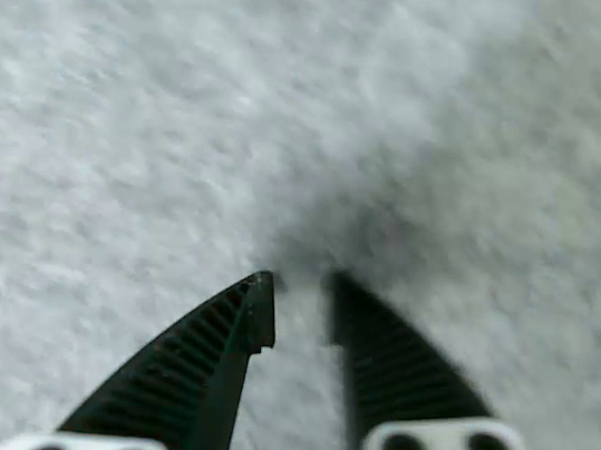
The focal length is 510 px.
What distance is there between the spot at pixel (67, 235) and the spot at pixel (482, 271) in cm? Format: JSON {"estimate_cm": 10.0}
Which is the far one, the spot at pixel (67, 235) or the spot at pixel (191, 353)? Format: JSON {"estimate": "spot at pixel (67, 235)"}
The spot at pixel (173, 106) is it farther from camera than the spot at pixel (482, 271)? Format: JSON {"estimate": false}
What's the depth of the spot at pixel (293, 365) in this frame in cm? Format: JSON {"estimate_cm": 13.8}
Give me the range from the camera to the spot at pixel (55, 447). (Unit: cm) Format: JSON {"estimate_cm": 7.4}
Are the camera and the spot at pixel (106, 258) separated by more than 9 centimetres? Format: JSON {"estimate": true}
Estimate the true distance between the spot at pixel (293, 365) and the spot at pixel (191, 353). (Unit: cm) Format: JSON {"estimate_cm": 4.7}
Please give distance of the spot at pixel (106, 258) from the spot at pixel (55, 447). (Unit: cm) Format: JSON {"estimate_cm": 5.4}
